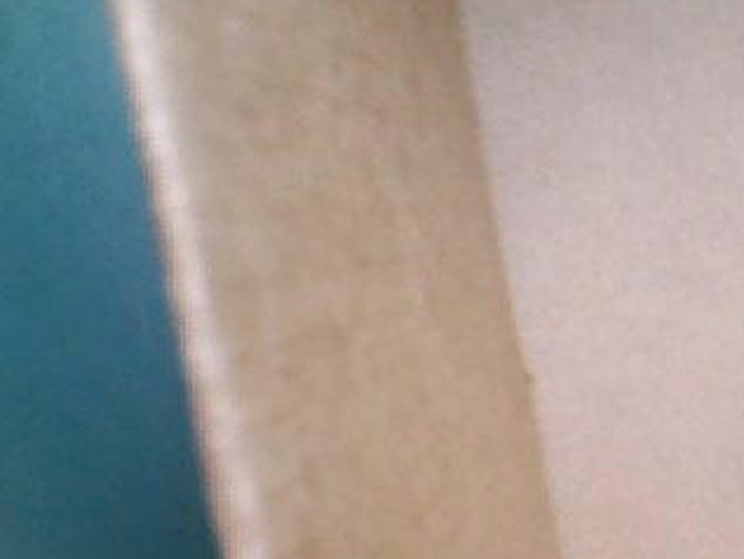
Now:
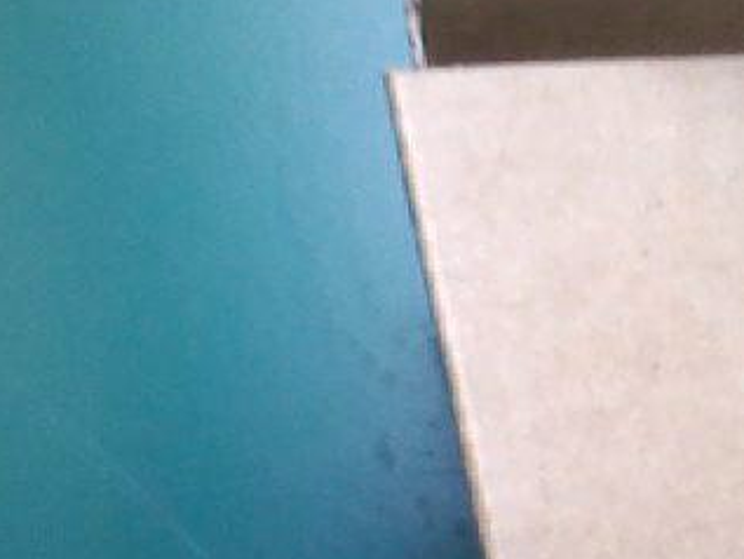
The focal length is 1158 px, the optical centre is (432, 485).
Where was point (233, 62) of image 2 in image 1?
out of view
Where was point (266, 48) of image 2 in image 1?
out of view
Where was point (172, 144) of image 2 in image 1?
out of view
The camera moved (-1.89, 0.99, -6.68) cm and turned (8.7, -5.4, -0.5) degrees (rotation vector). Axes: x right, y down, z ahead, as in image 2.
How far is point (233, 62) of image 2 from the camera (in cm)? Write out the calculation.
In image 1: out of view, so can't triangulate
Depth by eye ≈ 26.2 cm
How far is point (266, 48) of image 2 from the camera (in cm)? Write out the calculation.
In image 1: out of view, so can't triangulate
Depth by eye ≈ 26.1 cm
